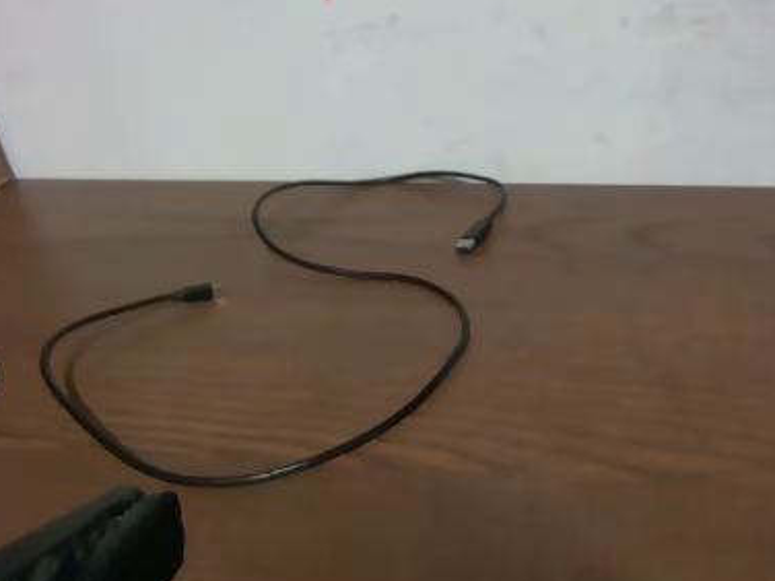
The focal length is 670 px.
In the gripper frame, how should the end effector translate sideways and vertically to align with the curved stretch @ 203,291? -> Go 19.8 centimetres left and 13.3 centimetres down.
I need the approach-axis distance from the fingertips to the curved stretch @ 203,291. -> 34.3 centimetres forward.
